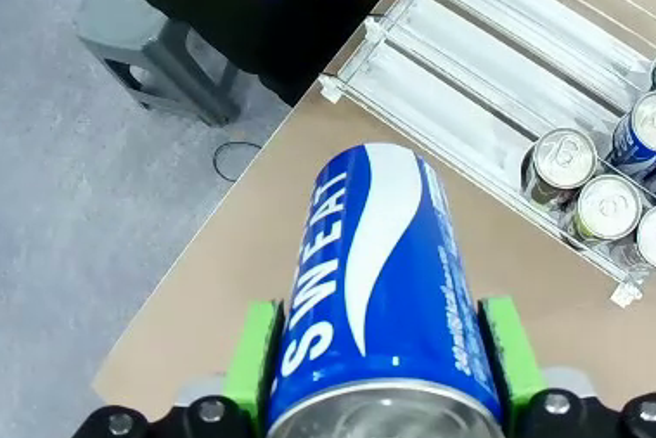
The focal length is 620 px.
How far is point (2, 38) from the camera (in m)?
1.825
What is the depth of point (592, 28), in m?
0.638
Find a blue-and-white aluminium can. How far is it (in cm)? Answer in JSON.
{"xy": [385, 412], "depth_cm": 10.6}
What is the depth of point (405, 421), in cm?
10.6
